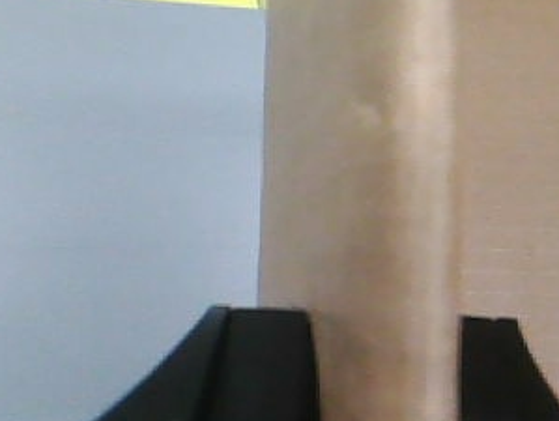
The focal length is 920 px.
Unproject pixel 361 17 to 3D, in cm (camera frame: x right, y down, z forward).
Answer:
(0.9, -2.1, 9.9)

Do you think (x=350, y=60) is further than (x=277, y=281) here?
No

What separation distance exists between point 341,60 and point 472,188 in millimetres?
221

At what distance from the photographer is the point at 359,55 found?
3.84 inches

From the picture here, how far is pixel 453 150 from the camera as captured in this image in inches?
3.39

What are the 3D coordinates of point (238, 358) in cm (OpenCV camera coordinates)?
(-0.4, 1.6, 10.2)

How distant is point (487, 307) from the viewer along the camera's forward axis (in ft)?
1.02

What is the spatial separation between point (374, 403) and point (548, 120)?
0.849ft

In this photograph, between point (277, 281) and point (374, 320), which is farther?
point (277, 281)

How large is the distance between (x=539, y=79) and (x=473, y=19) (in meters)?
0.03

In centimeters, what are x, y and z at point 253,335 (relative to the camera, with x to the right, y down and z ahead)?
(-0.3, 1.4, 10.6)

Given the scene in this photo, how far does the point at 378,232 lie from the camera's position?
0.09 metres

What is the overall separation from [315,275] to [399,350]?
31 millimetres

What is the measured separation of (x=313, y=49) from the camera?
12.5cm

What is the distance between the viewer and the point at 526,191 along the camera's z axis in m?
0.32

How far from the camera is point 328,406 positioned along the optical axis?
98 mm

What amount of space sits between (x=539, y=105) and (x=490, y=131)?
21mm

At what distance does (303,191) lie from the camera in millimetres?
126

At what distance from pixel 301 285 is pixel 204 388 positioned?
0.03 meters

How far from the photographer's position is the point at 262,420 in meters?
0.09
